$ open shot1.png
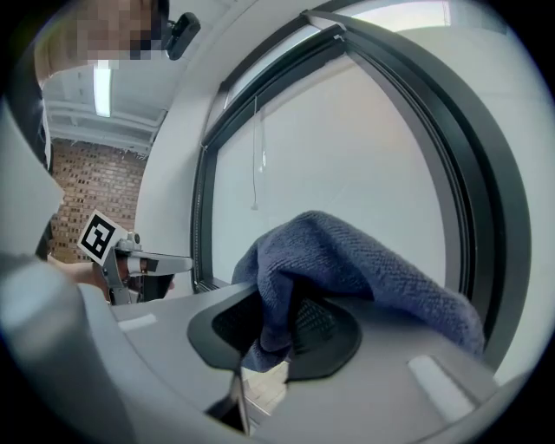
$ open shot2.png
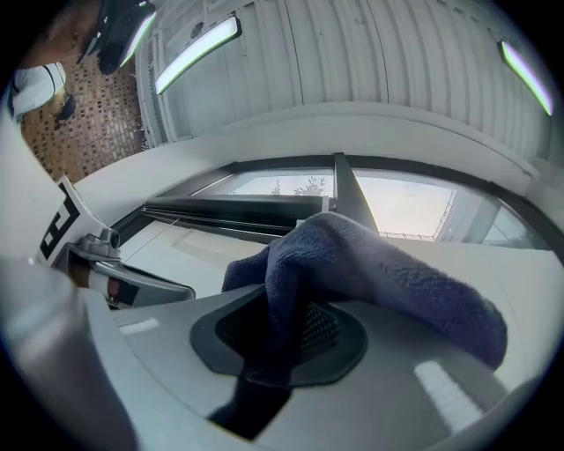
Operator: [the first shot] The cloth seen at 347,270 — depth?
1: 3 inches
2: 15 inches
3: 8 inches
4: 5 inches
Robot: 1
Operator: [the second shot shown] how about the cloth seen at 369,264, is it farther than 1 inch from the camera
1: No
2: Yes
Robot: 2
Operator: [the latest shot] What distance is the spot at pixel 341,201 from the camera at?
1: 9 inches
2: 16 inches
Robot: 1
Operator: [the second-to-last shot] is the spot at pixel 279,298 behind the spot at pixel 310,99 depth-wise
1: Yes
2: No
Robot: 2
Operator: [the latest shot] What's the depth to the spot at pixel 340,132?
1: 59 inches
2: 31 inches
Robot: 2
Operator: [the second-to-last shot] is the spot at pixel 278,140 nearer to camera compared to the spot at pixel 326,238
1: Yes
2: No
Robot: 2
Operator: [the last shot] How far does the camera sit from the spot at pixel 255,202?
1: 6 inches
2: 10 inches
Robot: 2
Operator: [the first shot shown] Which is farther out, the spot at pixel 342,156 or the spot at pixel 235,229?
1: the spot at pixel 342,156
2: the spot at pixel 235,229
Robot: 2
